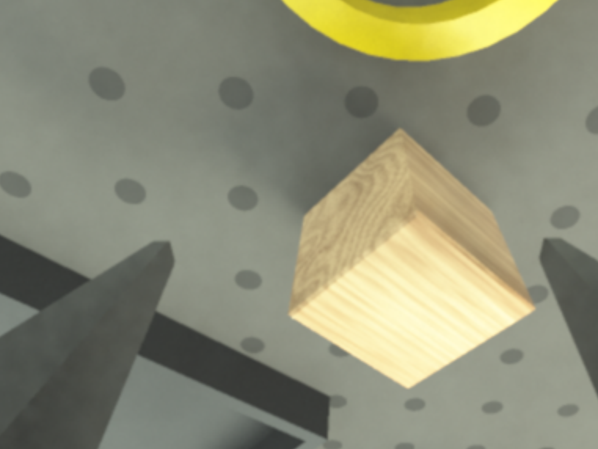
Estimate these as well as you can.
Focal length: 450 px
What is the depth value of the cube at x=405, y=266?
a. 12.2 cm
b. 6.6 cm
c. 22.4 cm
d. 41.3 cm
a

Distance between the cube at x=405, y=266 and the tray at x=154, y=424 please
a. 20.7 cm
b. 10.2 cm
a

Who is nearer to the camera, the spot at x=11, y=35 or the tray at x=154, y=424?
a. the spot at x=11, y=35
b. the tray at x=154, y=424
a

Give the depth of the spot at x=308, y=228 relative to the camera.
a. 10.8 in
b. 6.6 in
b

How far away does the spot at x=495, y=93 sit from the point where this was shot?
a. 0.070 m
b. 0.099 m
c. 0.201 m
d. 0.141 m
d

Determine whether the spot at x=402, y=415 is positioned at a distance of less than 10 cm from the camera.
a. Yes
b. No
b

